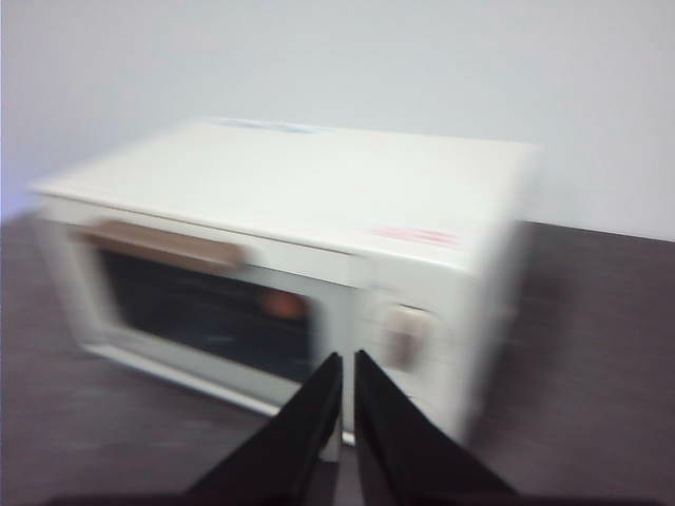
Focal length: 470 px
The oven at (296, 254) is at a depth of 0.297 meters.
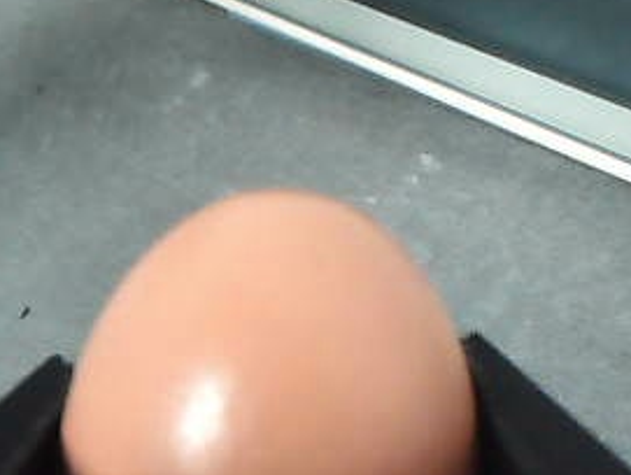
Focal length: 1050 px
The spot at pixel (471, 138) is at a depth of 0.460 meters.
